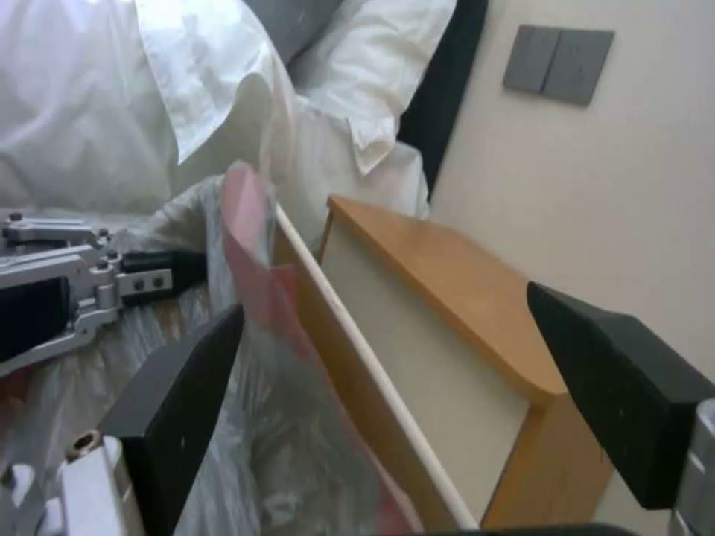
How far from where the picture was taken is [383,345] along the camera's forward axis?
46.1cm

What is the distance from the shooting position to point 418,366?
0.411 meters

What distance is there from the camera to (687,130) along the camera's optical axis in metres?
0.487

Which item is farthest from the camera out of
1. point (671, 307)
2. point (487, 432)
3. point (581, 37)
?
point (581, 37)

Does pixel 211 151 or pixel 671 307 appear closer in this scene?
pixel 211 151

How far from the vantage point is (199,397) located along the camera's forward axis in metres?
0.096

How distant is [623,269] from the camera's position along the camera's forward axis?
0.534 m

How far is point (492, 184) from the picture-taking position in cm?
71.9

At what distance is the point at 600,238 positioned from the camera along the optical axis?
56.2 cm

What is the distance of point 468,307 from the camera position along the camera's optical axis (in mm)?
389

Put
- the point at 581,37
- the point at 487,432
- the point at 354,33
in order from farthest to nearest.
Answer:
the point at 354,33 → the point at 581,37 → the point at 487,432

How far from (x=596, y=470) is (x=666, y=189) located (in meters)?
0.307

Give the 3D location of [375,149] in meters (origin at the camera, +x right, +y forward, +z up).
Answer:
(0.032, 0.671, 0.166)

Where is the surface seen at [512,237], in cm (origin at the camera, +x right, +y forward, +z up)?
(29.1, 68.0, 4.5)

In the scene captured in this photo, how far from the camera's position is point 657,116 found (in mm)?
514

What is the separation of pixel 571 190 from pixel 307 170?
44.3 centimetres

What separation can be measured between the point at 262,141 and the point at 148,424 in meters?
0.348

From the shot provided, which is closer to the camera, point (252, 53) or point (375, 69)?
point (252, 53)

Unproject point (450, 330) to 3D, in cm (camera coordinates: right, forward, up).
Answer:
(9.6, 37.7, -4.8)

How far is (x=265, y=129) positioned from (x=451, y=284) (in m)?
0.248

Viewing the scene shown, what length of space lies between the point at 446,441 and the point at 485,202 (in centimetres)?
45.4

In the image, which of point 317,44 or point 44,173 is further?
point 317,44

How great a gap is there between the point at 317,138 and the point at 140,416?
582 millimetres
